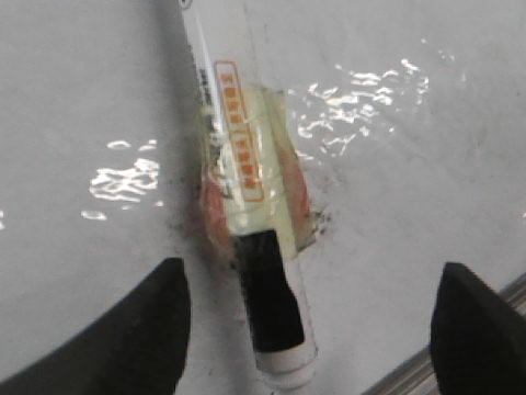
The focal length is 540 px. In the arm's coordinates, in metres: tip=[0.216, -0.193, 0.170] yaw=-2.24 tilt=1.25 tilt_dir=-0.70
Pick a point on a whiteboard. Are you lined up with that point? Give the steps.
Whiteboard: at (465, 54)
Spot straight below the gripper: (304, 338)
Error right in the picture ~ 0.058 m
Error up in the picture ~ 0.116 m
Picture right, in the arm's axes = (cos(yaw), sin(yaw)) = (cos(-2.24), sin(-2.24)) = (-0.620, -0.784)
Picture up, in the arm's axes = (-sin(yaw), cos(yaw)) = (0.784, -0.620)
Move = error right * picture right + error up * picture up = 0.058 * (-0.620, -0.784) + 0.116 * (0.784, -0.620) = (0.055, -0.117) m
Goal = tip + move = (0.216, -0.193) + (0.055, -0.117) = (0.271, -0.310) m
Distance to move = sqrt(0.055**2 + (-0.117)**2) = 0.129 m
Lined up (within 0.02 m)? 0.129 >= 0.02, so no
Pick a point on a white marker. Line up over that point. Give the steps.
White marker: at (243, 128)
Spot straight below the gripper: (304, 338)
Error right in the picture ~ -0.019 m
Error up in the picture ~ 0.029 m
Picture right, in the arm's axes = (cos(yaw), sin(yaw)) = (cos(-2.24), sin(-2.24)) = (-0.620, -0.784)
Picture up, in the arm's axes = (-sin(yaw), cos(yaw)) = (0.784, -0.620)
Move = error right * picture right + error up * picture up = -0.019 * (-0.620, -0.784) + 0.029 * (0.784, -0.620) = (0.035, -0.003) m
Goal = tip + move = (0.216, -0.193) + (0.035, -0.003) = (0.251, -0.196) m
Distance to move = sqrt(0.035**2 + (-0.003)**2) = 0.035 m
Lined up before the move (within 0.02 m)? 0.035 >= 0.02, so no
